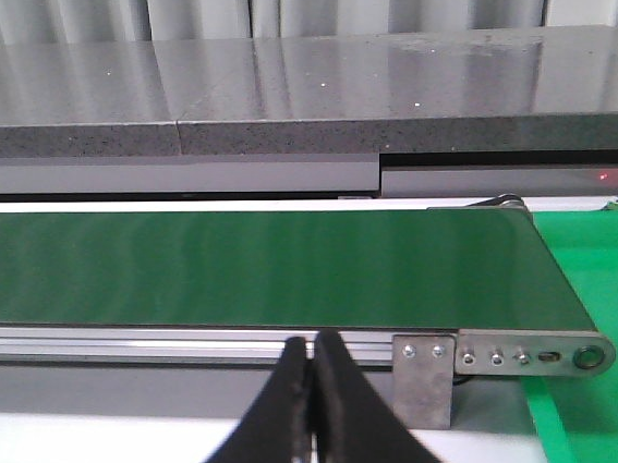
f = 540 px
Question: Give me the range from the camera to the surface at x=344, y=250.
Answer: 38.0 cm

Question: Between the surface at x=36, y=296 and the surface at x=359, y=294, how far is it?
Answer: 20.6 cm

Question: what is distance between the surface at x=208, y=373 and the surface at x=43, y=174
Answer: 40.1 cm

